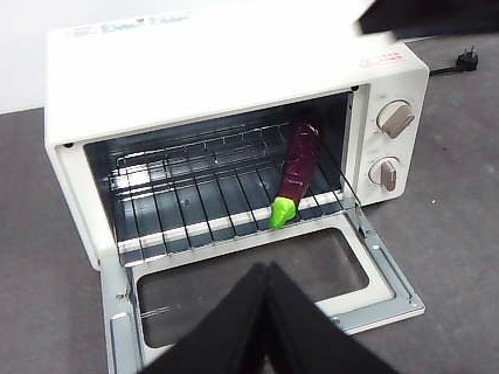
1. Relative to my gripper, is the eggplant on the left or the right?
right
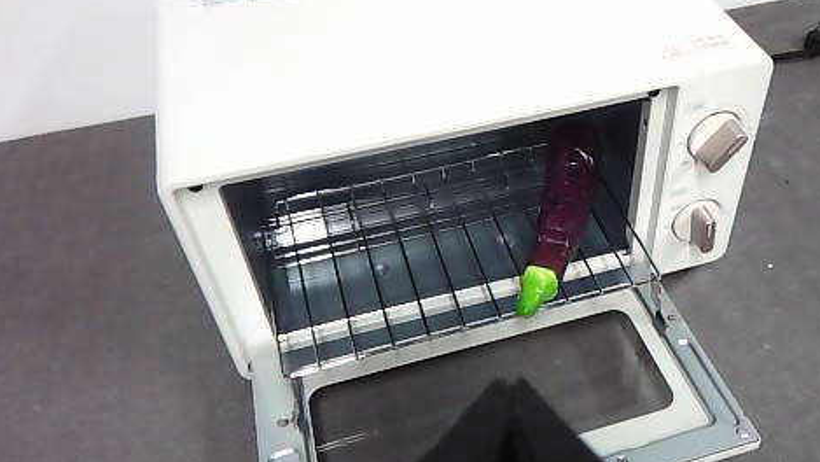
2. Relative to my gripper, is the eggplant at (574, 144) on the left or the right?
right
